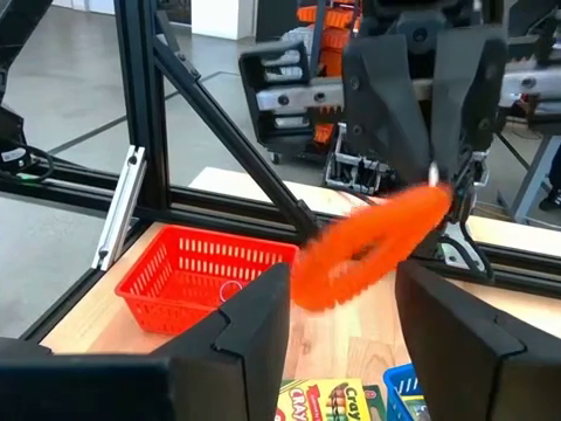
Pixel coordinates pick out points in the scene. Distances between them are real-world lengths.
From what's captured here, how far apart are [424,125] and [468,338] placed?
0.352 feet

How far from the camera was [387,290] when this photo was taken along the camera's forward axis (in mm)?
449

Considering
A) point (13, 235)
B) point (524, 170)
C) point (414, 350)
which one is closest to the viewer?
point (414, 350)

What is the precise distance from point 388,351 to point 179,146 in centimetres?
247.5

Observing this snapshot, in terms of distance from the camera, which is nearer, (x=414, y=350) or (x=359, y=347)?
(x=414, y=350)

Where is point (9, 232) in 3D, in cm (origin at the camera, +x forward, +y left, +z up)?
(182.3, 124.9, -10.1)

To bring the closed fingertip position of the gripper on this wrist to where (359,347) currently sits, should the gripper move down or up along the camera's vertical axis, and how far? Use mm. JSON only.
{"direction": "down", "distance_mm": 119}

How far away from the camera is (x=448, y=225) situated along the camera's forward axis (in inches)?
18.47

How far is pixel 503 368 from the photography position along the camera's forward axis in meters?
0.055

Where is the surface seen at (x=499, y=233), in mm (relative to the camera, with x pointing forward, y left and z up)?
(570, -345, -36)

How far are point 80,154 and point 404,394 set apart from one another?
2579mm

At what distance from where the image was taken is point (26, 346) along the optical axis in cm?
33.9

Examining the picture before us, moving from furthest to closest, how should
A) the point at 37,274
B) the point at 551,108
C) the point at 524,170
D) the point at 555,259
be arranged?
1. the point at 524,170
2. the point at 37,274
3. the point at 555,259
4. the point at 551,108

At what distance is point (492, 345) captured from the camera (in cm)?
5.8

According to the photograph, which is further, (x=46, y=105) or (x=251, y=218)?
(x=46, y=105)

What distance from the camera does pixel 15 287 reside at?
153.6 centimetres

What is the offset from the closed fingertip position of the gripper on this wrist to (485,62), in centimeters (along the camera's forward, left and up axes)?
(4.8, -7.0, 8.2)

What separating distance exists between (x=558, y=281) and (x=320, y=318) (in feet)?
1.057

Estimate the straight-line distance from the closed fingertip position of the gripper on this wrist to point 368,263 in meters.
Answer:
0.008

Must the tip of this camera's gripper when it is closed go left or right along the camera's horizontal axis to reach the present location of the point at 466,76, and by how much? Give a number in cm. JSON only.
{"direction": "right", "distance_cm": 6.1}

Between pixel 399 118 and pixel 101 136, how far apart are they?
290.5 cm

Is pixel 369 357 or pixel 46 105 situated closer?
pixel 369 357

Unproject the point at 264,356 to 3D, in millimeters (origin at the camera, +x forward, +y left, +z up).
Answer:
(71, 3, -27)

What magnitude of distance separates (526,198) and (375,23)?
102.07 inches

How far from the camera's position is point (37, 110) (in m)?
2.985

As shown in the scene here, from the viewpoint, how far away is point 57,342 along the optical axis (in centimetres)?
35.4

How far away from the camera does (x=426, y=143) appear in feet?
0.476
